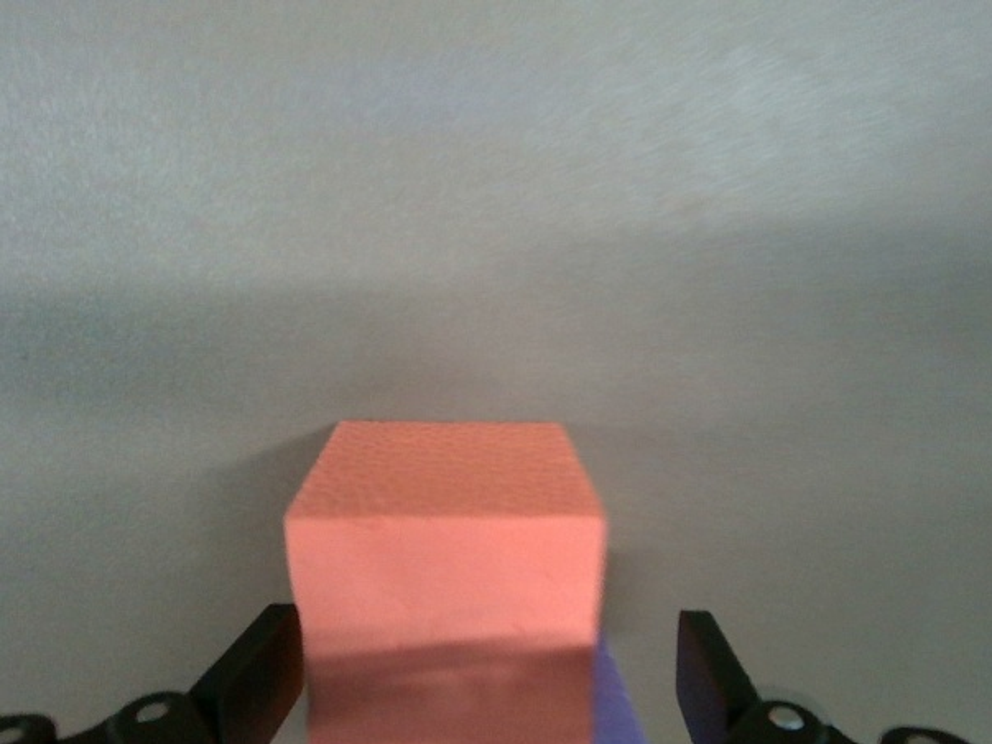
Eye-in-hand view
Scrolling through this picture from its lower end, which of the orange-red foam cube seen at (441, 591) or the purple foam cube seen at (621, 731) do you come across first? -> the purple foam cube
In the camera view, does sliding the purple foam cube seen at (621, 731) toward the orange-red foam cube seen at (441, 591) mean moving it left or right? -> left
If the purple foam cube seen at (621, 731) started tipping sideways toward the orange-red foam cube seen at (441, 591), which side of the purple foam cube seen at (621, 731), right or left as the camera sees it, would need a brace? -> left
